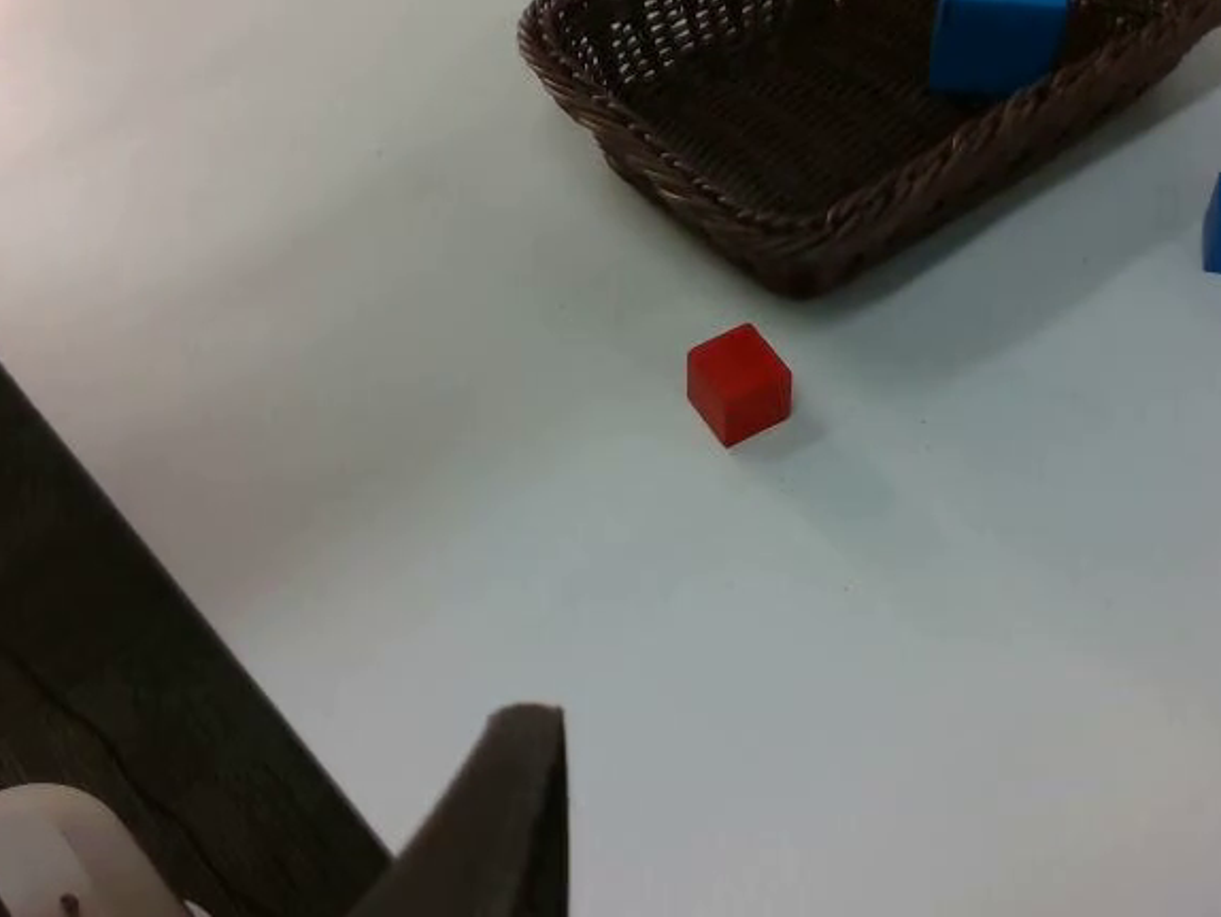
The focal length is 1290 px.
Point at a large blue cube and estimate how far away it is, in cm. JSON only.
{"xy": [998, 11], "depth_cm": 53.9}
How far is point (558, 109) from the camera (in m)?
0.618
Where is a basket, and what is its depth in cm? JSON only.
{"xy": [647, 141], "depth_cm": 50.9}
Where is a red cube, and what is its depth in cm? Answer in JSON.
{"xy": [739, 384], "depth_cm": 46.9}
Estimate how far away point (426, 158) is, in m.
0.603
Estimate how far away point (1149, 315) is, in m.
0.513
